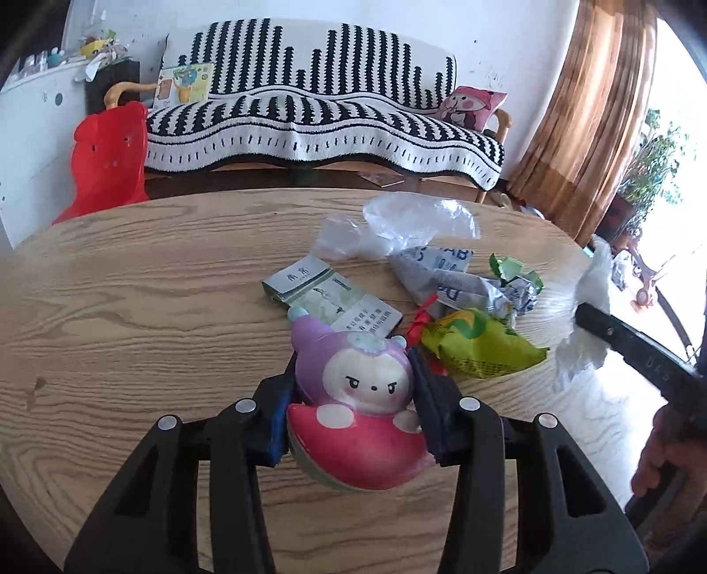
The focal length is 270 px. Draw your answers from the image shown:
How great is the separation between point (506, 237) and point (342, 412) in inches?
16.09

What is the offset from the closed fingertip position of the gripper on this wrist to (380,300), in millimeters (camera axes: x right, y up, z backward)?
(21, 24, -88)

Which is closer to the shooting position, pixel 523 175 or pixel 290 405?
pixel 290 405

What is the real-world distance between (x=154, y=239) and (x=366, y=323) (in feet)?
0.820

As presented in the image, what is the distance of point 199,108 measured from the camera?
2.168 feet

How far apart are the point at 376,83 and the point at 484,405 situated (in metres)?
1.499

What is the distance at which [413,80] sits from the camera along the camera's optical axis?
1143mm

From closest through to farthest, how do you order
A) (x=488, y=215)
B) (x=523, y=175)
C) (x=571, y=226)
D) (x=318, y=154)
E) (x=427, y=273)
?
(x=427, y=273) < (x=488, y=215) < (x=318, y=154) < (x=571, y=226) < (x=523, y=175)

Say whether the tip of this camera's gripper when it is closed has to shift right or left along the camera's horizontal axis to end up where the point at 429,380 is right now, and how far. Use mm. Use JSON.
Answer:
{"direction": "right", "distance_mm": 27}

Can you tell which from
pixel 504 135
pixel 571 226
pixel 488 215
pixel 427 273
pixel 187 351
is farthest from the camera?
pixel 571 226

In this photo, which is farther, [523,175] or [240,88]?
[523,175]

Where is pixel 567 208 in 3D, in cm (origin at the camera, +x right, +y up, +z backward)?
(165.2, 60.2, -156.7)

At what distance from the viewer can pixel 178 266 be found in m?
0.221

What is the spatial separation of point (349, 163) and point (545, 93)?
2.051 meters

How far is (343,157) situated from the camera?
2.801ft

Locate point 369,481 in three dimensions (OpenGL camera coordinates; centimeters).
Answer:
(0.5, -6.2, -6.9)

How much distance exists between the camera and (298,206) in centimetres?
32.8

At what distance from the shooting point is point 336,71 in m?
1.036

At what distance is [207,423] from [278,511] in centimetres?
8.9

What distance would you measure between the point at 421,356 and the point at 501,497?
0.070m

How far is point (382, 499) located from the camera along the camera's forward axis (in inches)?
4.85

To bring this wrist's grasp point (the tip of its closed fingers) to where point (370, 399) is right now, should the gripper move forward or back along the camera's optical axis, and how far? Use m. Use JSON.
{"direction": "back", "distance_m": 0.041}

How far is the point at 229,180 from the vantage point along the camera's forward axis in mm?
823

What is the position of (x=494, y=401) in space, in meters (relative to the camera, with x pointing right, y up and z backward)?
(0.110, -0.091, -0.181)

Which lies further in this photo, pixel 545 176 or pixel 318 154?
pixel 545 176

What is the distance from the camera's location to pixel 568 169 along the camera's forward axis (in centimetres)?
150.0

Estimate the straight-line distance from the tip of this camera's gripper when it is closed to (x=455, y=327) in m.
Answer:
0.068
